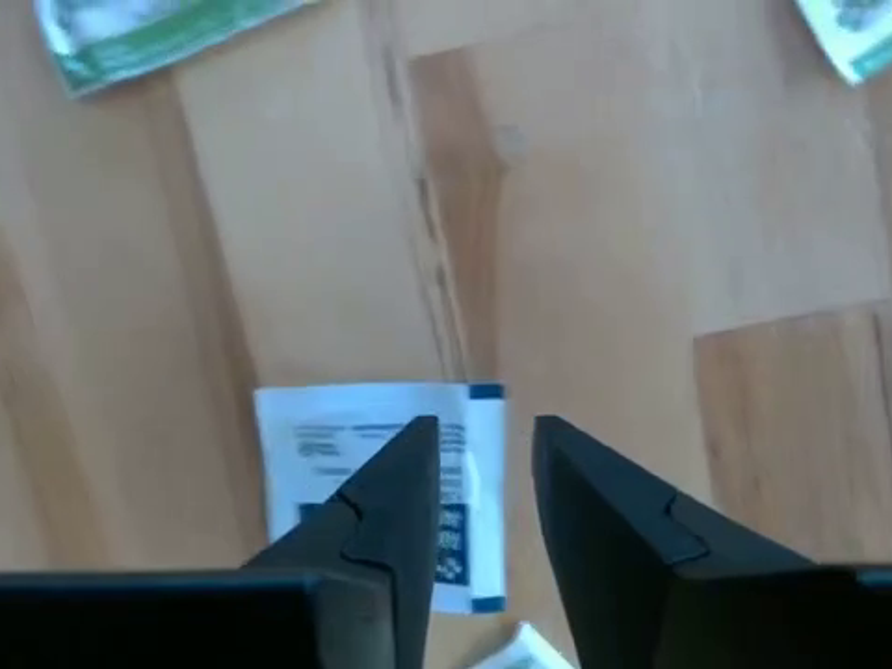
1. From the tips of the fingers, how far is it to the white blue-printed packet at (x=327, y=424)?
4.2 centimeters.
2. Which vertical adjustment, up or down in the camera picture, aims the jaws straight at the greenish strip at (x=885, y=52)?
Up.
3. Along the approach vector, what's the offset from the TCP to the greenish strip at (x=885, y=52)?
2.6 centimeters.
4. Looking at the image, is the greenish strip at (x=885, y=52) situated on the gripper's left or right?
Right.
